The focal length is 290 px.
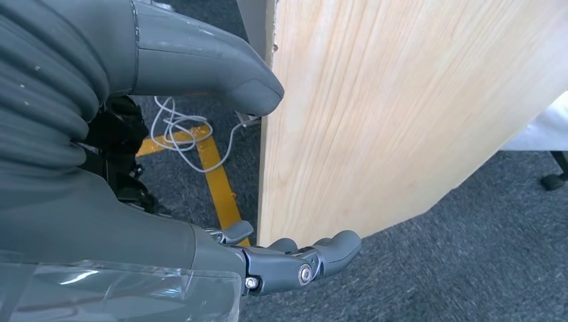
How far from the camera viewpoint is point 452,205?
100.2cm

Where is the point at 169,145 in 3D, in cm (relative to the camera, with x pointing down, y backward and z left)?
(-6.3, -95.4, 37.5)

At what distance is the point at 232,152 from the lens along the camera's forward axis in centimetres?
98.4

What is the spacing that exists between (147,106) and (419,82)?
939 millimetres

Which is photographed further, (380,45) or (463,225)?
(463,225)

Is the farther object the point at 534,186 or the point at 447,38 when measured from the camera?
the point at 534,186

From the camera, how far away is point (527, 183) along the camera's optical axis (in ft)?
3.64

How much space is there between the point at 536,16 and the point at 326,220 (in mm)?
432

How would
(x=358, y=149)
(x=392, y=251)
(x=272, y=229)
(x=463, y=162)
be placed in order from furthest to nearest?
(x=392, y=251) > (x=463, y=162) > (x=272, y=229) > (x=358, y=149)

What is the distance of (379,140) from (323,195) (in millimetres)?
130

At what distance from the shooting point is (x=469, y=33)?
0.29m

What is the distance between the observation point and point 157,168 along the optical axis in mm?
916

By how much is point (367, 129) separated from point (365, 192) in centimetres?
21.8

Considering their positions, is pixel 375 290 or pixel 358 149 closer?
pixel 358 149

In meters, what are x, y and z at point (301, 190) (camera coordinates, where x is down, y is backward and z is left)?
(0.037, -0.418, -0.026)

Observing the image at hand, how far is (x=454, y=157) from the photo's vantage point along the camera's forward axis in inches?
24.06

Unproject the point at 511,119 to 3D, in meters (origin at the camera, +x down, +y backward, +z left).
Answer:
(-0.089, -0.563, -0.450)

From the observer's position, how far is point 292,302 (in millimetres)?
768

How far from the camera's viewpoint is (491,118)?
512 mm

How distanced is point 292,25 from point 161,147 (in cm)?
85.7

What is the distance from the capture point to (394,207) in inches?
29.10

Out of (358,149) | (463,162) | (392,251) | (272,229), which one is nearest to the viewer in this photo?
(358,149)

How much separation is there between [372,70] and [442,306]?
0.82 metres
